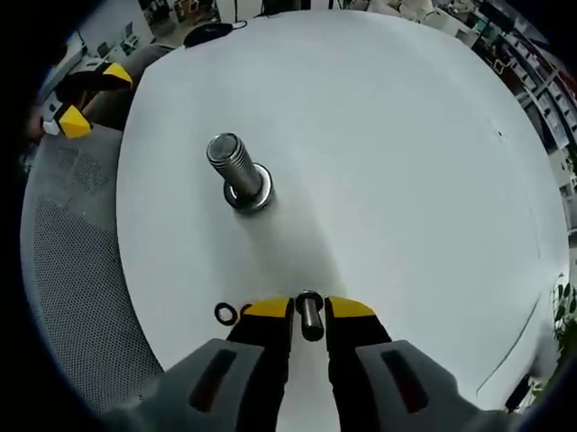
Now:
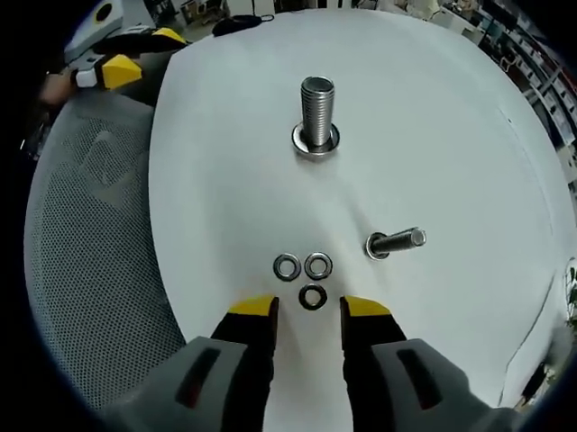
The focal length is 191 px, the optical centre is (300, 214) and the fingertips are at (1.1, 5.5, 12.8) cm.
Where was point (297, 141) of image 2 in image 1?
[230, 198]
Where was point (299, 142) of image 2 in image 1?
[233, 196]
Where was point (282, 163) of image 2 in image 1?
[224, 215]
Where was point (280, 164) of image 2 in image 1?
[222, 216]
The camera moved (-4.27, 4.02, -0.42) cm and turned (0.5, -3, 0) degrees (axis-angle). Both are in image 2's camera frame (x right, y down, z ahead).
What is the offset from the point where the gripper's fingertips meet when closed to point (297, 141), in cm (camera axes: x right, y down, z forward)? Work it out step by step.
Same point in image 1: (230, 198)
Lens distortion: small
With the camera's turn undone = (230, 198) rotated by (-0.5, 3, 0) degrees = (241, 200)
Shift in y = 200 - 141 = 59 px
Pixels from centre = 200 - 214 = -14 px
Depth = (focal length · move down - pixels from centre · move ahead) / shift = (191 · 4.02 - (-14) · (-0.42)) / 59 = (767.82 - 5.88) / 59 = 761.94 / 59 = 12.9 cm
Right of the camera ≈ -0.2 cm
Down from the camera ≈ -5.2 cm
From the fingertips = (right, down, depth) - fingertips = (-0.2, -5.2, 12.9) - (1.1, 5.5, 12.8) = (-1.3, -10.7, 0.1) cm
If I closed now, would that point be between the fingertips? no
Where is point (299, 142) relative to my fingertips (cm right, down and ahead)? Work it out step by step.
Same point in image 1: (233, 196)
Lens distortion: small
With the camera's turn undone = (233, 196) rotated by (-0.5, 3, 0) degrees = (244, 198)
Shift in y = 198 - 142 = 56 px
Pixels from centre = 198 - 214 = -16 px
Depth = (focal length · move down - pixels from centre · move ahead) / shift = (191 · 4.02 - (-16) · (-0.42)) / 56 = (767.82 - 6.72) / 56 = 761.1 / 56 = 13.6 cm
Right of the camera ≈ 0.0 cm
Down from the camera ≈ -5.4 cm
From the fingertips = (right, down, depth) - fingertips = (0.0, -5.4, 13.6) - (1.1, 5.5, 12.8) = (-1.1, -10.9, 0.8) cm
If I closed now, would that point be between the fingertips? no
